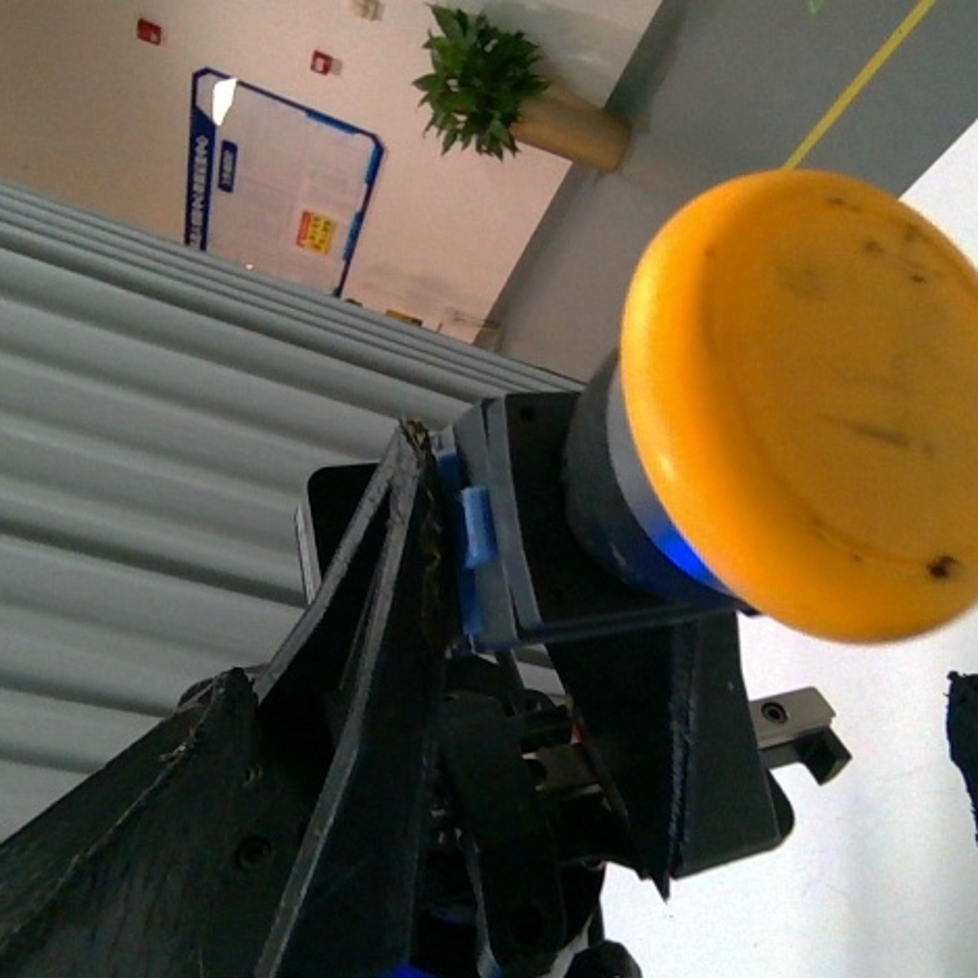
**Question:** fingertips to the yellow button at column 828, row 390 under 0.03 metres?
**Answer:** no

